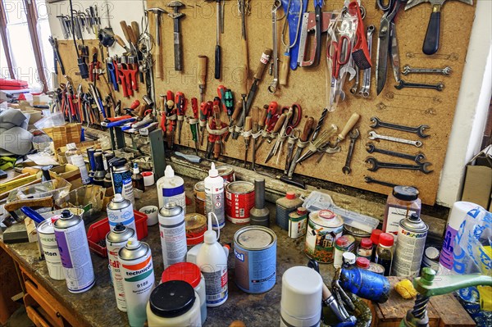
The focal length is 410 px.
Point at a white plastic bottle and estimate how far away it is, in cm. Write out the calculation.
Location: (213, 267)
Endpoints: (210, 213), (216, 305)
Size in pixels = sqrt((216 - 210)**2 + (305 - 213)**2) = 92 px
Physical size ~ 20.4 cm
Distance from the camera = focal length * physical size / size in pixels = 410 * 20.4 / 92 = 90.9 cm
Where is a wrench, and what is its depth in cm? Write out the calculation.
Location: (367, 71)
Endpoints: (364, 97), (371, 24)
Size in pixels = sqrt((371 - 364)**2 + (97 - 24)**2) = 73 px
Physical size ~ 20.3 cm
Distance from the camera = focal length * physical size / size in pixels = 410 * 20.3 / 73 = 114.0 cm
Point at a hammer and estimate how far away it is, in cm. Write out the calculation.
Location: (158, 40)
Endpoints: (157, 7), (159, 79)
Size in pixels = sqrt((159 - 157)**2 + (79 - 7)**2) = 72 px
Physical size ~ 26.8 cm
Distance from the camera = focal length * physical size / size in pixels = 410 * 26.8 / 72 = 152.6 cm
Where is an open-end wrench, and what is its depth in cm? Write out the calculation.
Location: (394, 165)
Endpoints: (366, 162), (433, 170)
Size in pixels = sqrt((433 - 366)**2 + (170 - 162)**2) = 67 px
Physical size ~ 19.9 cm
Distance from the camera = focal length * physical size / size in pixels = 410 * 19.9 / 67 = 121.8 cm
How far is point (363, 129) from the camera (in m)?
1.21
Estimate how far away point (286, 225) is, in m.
1.22
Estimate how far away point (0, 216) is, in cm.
128.2
